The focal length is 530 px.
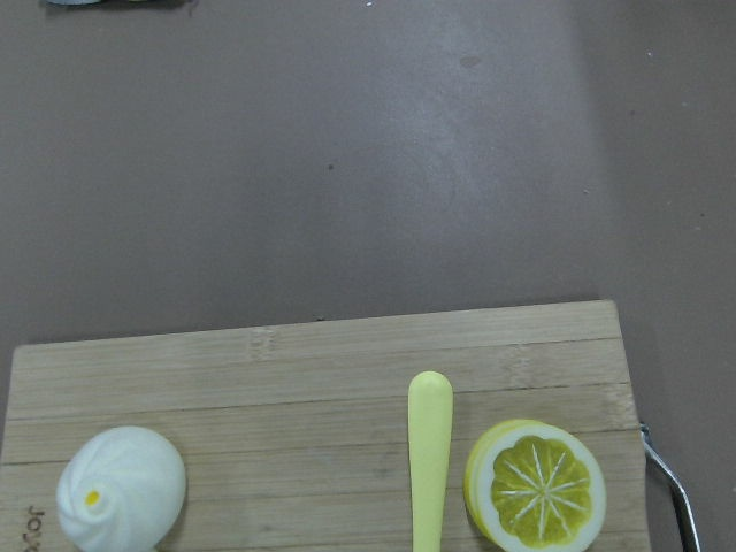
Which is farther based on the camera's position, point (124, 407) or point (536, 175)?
point (536, 175)

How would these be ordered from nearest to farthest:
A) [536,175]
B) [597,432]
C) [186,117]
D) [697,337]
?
[597,432], [697,337], [536,175], [186,117]

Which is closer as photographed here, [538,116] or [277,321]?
[277,321]

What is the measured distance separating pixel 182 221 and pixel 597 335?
248 millimetres

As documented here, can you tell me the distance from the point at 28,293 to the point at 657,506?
1.216ft

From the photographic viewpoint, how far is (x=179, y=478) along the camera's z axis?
0.26 meters

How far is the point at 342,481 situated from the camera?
264 millimetres

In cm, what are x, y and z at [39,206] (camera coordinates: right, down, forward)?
(-21.2, -4.4, 34.1)

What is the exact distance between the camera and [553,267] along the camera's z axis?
11.83 inches

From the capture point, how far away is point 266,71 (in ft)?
1.16

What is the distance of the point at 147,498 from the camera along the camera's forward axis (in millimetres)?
243

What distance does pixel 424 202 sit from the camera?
31.9cm

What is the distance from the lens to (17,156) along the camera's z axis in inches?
13.91

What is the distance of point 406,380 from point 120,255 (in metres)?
0.19

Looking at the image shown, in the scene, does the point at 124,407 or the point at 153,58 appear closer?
the point at 124,407

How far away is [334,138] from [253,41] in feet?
0.31

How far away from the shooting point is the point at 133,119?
0.35 meters

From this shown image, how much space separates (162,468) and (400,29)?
0.984ft

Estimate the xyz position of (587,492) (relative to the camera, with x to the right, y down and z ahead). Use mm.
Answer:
(97, 98, 237)

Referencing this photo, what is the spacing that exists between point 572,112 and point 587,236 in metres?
0.08

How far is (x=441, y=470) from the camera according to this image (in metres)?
0.26

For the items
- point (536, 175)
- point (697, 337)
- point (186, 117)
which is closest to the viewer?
point (697, 337)

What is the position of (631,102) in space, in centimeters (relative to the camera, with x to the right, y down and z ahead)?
(16.0, -10.5, 32.4)
